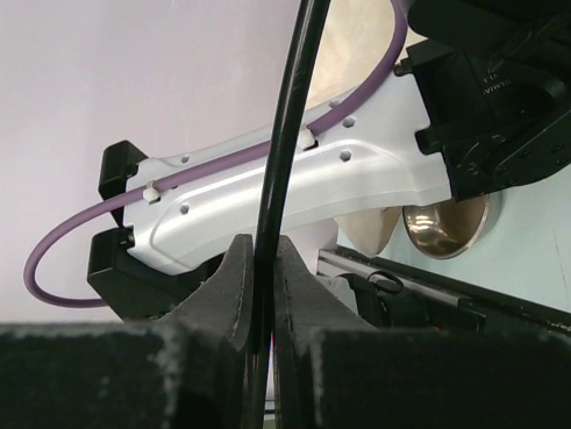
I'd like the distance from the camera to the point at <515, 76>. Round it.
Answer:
7 inches.
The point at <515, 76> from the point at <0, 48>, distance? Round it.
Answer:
29 inches.
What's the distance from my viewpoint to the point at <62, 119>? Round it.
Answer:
27 inches.
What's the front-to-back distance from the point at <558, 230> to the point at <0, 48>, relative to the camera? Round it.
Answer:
9 inches.
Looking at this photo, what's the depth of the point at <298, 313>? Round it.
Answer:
3 inches.
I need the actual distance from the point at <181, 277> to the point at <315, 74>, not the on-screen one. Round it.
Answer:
19 inches.
